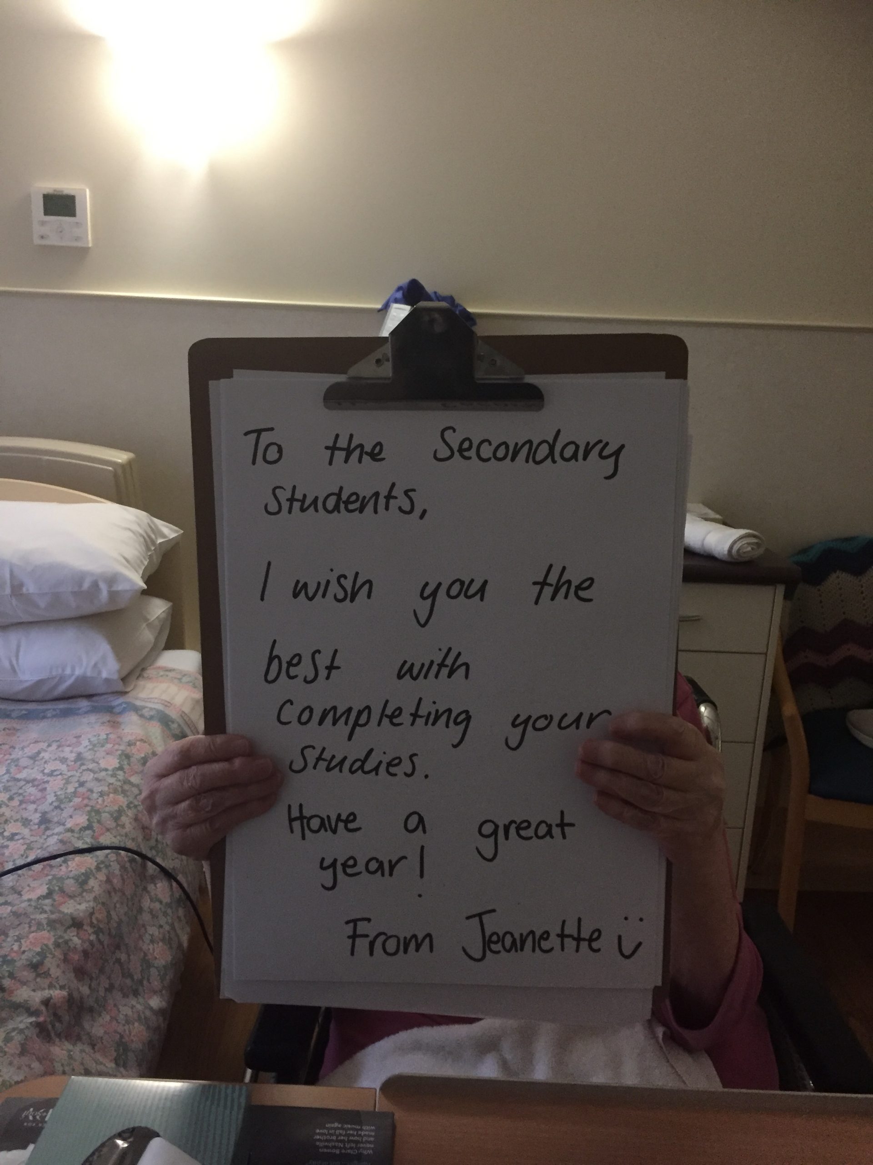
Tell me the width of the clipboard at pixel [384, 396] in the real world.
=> Best guess: 23.9 centimetres.
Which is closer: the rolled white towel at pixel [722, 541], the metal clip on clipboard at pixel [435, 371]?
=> The metal clip on clipboard.
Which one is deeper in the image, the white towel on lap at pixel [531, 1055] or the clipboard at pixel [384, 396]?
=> The white towel on lap is deeper.
